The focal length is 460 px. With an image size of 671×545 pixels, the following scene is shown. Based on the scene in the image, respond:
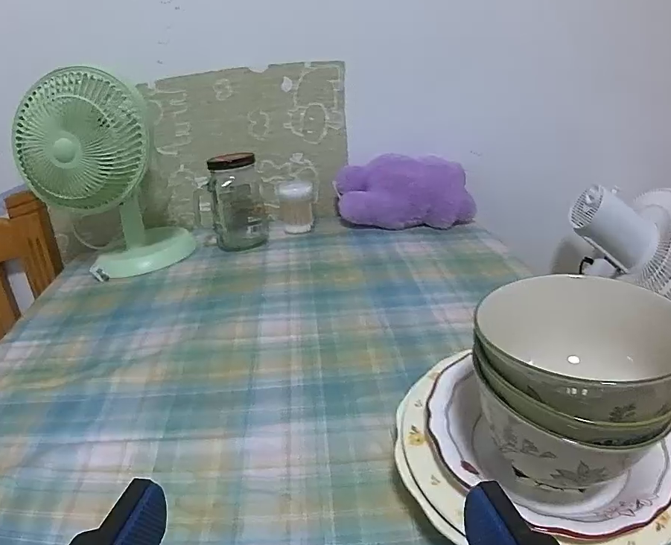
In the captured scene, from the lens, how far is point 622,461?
0.544ft

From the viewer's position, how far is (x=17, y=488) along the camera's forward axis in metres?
0.264

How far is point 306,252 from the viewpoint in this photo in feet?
2.160

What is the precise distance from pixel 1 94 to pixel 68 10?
0.195 metres

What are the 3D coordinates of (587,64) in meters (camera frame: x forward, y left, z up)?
(0.740, -0.486, 0.433)

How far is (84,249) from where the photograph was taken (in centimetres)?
77.9

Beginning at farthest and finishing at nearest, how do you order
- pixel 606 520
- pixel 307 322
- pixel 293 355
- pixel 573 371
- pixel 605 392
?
pixel 307 322 > pixel 293 355 > pixel 573 371 > pixel 606 520 > pixel 605 392

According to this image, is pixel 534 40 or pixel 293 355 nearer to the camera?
pixel 293 355

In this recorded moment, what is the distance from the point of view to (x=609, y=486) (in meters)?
0.205

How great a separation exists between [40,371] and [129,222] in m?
0.309

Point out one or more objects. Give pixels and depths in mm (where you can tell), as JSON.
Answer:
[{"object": "purple plush toy", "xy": [404, 189], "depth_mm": 718}, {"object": "worktop", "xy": [243, 375], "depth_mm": 395}, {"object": "glass jar", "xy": [236, 204]}, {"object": "small white tub", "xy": [297, 208], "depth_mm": 722}, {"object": "green fan", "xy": [87, 152], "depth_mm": 511}]

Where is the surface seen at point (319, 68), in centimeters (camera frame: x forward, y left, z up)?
(71.5, 2.3, 34.5)

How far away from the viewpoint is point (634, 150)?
32.18 inches

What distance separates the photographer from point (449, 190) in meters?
0.729

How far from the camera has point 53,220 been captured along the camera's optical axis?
749 mm

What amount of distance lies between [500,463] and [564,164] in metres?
0.767

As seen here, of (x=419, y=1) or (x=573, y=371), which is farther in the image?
(x=419, y=1)

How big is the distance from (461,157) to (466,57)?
0.188 metres
